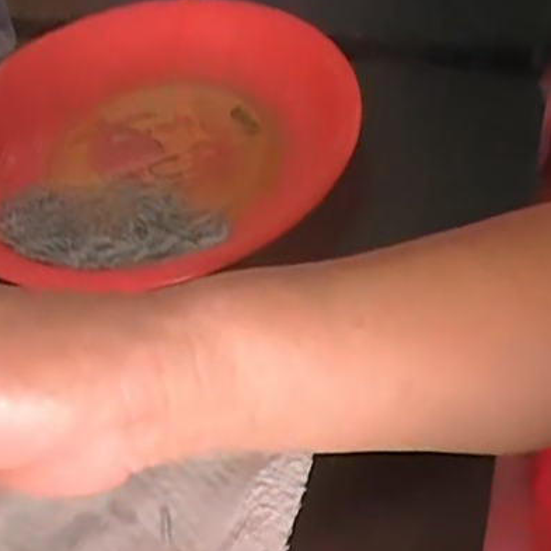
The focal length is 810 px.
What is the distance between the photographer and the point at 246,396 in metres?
0.241

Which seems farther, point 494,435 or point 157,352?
point 494,435

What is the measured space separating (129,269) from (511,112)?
1.006ft

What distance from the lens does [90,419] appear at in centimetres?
21.9

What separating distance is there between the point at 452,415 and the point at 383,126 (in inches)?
15.10

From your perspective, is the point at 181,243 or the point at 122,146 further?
the point at 122,146

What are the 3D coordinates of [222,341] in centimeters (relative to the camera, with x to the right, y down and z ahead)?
(-1.5, 1.9, 23.3)

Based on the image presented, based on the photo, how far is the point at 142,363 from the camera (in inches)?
8.66

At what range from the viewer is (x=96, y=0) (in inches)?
35.15

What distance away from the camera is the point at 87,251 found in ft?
1.276

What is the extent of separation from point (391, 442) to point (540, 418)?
0.054m

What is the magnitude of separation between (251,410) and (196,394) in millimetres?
21

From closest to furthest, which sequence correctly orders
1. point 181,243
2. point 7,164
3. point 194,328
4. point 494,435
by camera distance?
1. point 194,328
2. point 494,435
3. point 181,243
4. point 7,164

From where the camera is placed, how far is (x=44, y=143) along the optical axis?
18.32 inches

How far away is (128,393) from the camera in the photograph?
0.221 meters

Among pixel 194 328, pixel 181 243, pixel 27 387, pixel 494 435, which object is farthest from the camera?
pixel 181 243

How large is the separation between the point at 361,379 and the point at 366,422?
0.080ft

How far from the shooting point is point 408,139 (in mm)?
632

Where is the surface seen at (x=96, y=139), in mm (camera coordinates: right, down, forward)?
(-102, -77, 470)

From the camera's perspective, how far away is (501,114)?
561mm

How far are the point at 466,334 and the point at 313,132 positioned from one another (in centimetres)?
19.4

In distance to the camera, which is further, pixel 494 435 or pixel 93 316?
pixel 494 435

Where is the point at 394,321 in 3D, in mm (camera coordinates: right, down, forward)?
(39, 15, 265)
